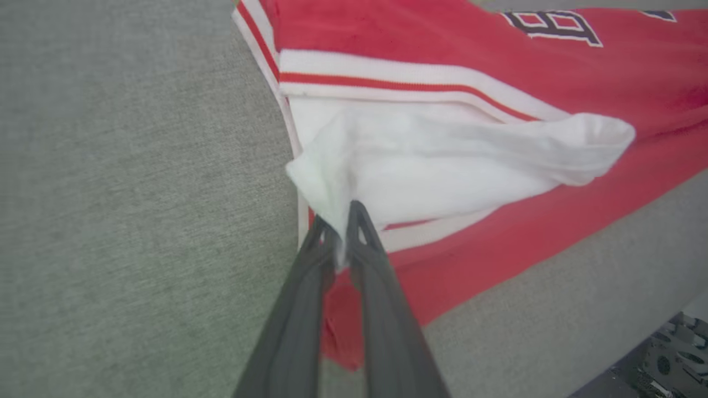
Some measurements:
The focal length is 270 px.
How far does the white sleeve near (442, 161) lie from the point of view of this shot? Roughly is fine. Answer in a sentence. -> Along the camera's viewing axis, the white sleeve near (442, 161) is 13 centimetres out.
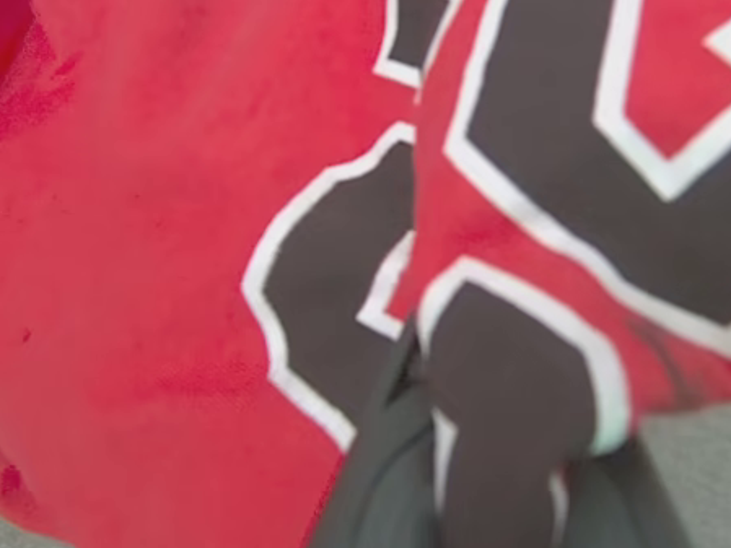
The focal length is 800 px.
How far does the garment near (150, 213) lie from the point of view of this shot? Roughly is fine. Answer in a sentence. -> Along the camera's viewing axis, the garment near (150, 213) is 14 centimetres out.
